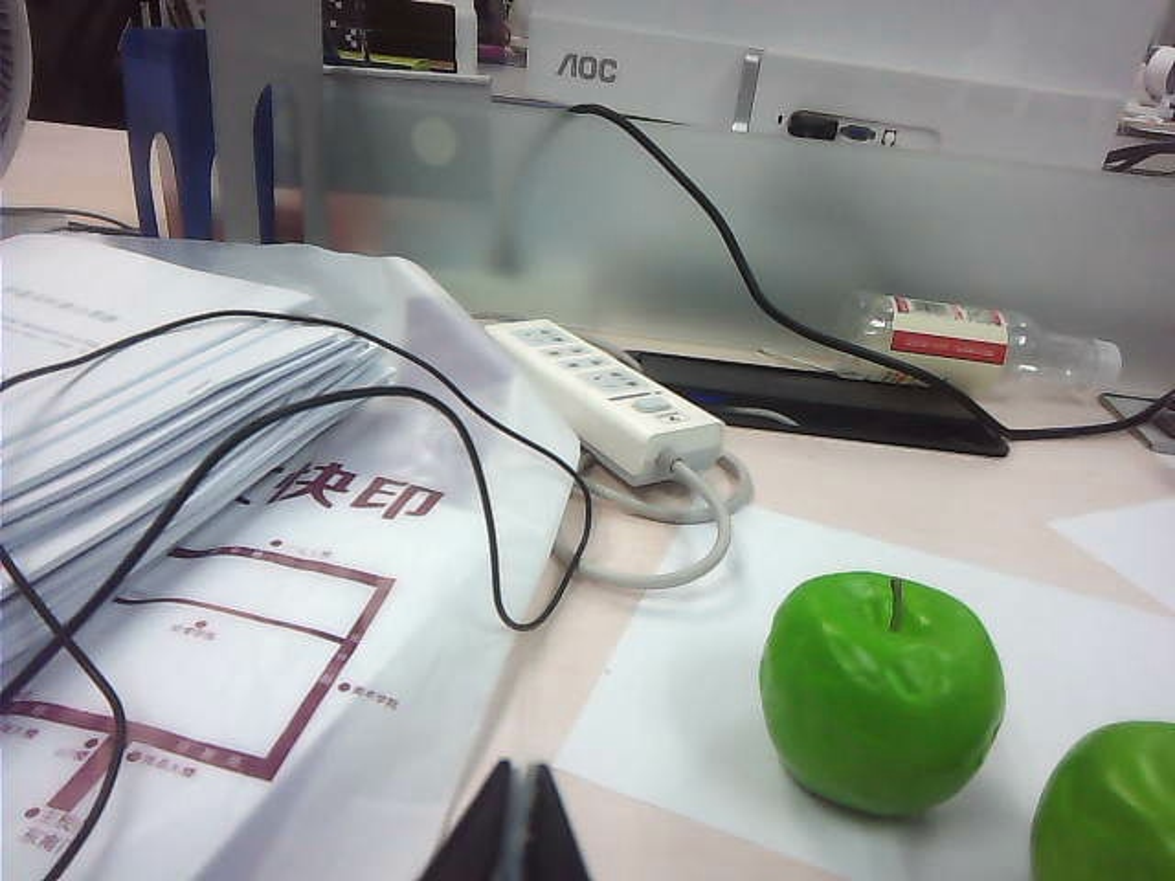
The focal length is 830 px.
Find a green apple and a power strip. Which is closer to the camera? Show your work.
Green apple: pixel (878, 670), depth: about 25.8 cm
Power strip: pixel (626, 417), depth: about 45.0 cm
Compare the depths: 25.8 < 45.0
Closer: green apple
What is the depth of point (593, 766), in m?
0.296
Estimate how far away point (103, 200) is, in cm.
85.2
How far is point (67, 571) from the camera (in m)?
0.278
